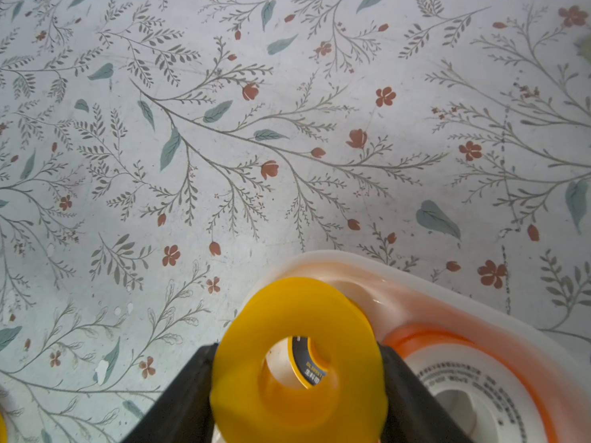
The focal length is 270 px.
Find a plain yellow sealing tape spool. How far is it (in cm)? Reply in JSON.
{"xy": [272, 418], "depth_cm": 8.6}
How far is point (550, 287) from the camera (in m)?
0.168
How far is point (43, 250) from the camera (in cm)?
25.2
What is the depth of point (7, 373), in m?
0.230
